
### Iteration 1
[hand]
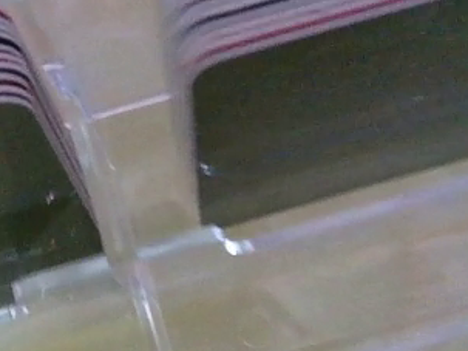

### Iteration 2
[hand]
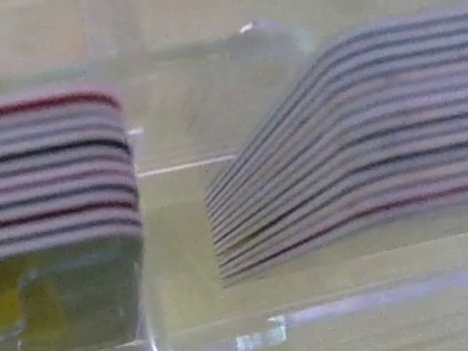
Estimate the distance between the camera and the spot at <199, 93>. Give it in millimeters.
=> 137
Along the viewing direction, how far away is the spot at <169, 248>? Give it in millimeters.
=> 133
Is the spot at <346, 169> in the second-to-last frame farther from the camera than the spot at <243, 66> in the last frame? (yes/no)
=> No.
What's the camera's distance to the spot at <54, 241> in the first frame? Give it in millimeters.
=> 72
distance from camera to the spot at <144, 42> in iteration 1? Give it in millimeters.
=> 151
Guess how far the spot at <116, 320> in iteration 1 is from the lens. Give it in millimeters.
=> 141
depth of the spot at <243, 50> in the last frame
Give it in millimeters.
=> 140
